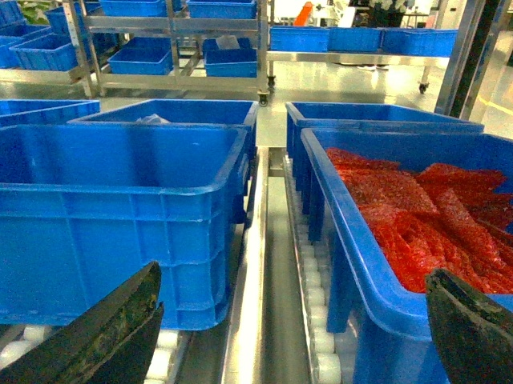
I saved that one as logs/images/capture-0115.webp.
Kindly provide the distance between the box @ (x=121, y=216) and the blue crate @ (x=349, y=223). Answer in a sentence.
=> It comes to 0.204 metres.
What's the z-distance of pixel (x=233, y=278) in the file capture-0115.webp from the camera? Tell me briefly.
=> Maybe 0.452 metres.
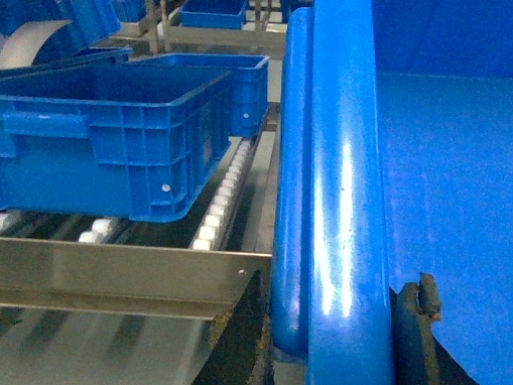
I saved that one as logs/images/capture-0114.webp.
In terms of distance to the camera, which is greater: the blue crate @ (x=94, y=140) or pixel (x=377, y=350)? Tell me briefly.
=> Farther: the blue crate @ (x=94, y=140)
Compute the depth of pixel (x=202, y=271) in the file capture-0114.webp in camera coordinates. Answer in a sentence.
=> The depth is 0.521 metres.
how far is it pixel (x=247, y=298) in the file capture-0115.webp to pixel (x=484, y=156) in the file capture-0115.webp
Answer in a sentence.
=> It's about 0.557 metres.
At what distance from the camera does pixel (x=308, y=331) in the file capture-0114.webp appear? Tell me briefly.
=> Looks like 0.079 metres.
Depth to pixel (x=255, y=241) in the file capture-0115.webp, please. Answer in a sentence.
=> The camera is 0.542 metres from pixel (x=255, y=241) in the file capture-0115.webp.
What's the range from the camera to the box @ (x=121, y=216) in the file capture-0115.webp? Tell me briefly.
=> About 0.296 metres from the camera.
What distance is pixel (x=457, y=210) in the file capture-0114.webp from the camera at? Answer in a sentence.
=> I'd say 0.248 metres.
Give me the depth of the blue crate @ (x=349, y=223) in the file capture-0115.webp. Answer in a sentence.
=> Its depth is about 0.250 metres.
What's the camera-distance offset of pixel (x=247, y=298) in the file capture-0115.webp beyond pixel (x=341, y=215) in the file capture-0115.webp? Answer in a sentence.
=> I'd say 0.149 metres.
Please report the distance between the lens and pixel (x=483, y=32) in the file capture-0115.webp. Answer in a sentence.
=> That's 0.792 metres.
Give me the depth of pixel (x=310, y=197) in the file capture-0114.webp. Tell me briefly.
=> 0.091 metres, roughly.
